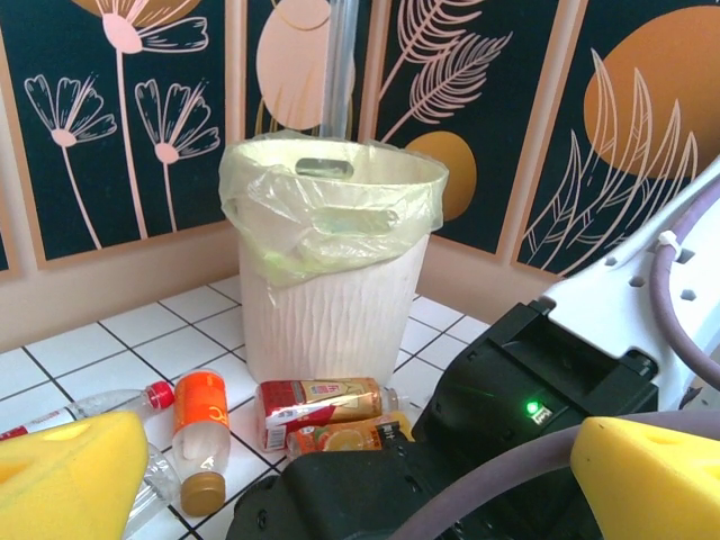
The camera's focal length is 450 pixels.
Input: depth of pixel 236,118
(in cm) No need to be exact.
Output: The depth is 79cm.
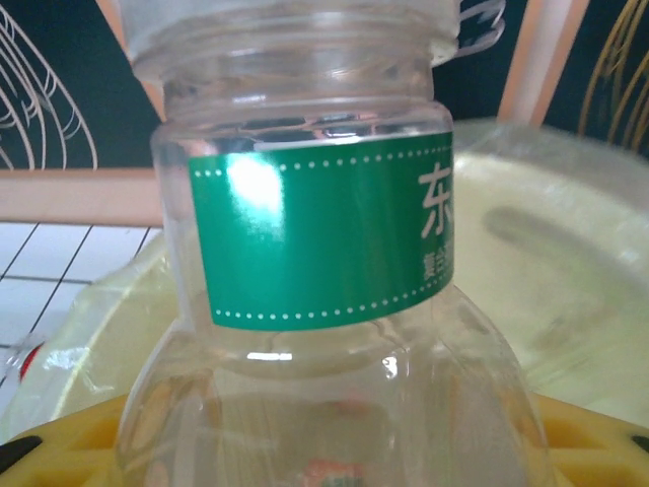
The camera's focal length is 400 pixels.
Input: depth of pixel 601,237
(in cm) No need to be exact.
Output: The depth is 18cm.
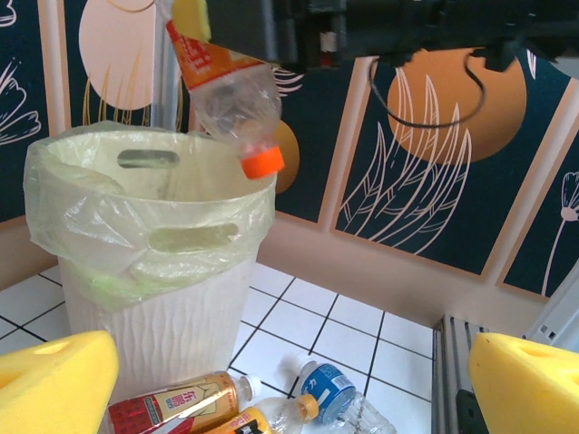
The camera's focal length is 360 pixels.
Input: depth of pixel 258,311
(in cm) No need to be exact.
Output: The depth is 66cm.
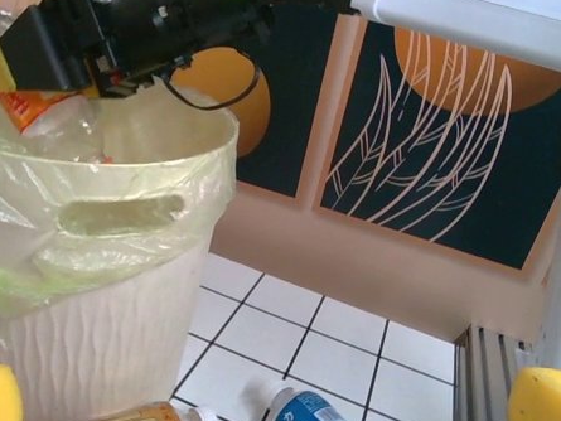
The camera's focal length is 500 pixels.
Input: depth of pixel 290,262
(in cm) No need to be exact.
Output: The depth is 85cm.
